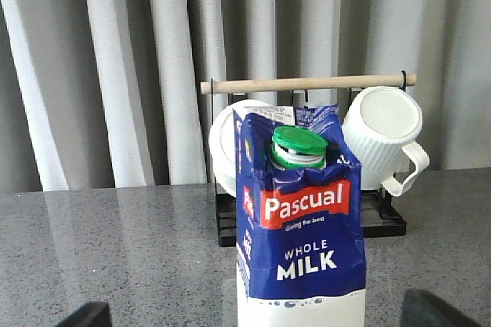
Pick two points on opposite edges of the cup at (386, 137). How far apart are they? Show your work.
Real size: about 12.0 cm
Opposite edges: (370, 87), (405, 192)
Apparent size = sqrt((405 - 370)^2 + (192 - 87)^2) = 111 px
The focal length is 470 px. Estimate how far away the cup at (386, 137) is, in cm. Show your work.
Distance = focal length * real size / apparent size = 470 * 12.0 / 111 = 50.8 cm
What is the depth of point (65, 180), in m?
0.695
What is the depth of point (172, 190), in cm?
69.8
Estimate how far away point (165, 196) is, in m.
0.679
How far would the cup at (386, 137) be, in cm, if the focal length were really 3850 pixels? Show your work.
Distance = focal length * real size / apparent size = 3850 * 12.0 / 111 = 416.2 cm
